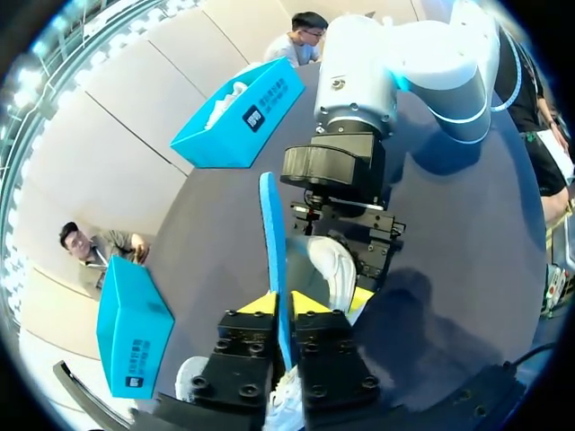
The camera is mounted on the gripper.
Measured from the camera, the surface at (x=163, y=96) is 117.6 centimetres away.
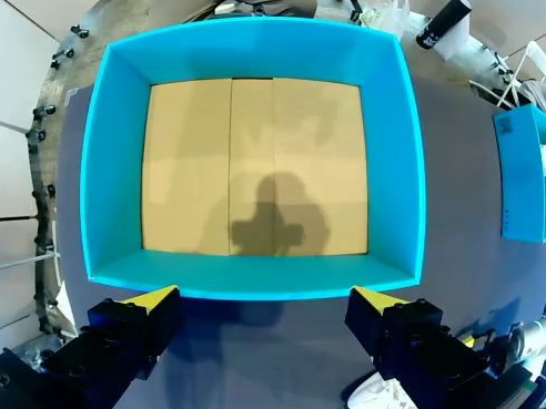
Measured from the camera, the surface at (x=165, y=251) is 33.5 centimetres away.
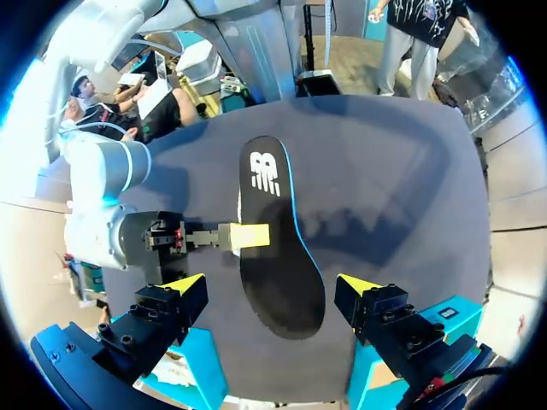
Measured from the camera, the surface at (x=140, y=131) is 83.2 centimetres away.
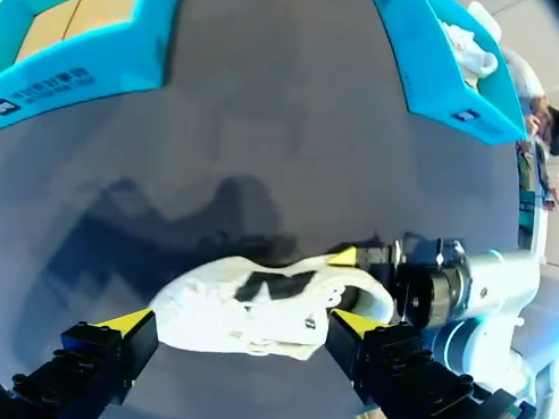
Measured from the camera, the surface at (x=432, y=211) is 38.7 centimetres away.
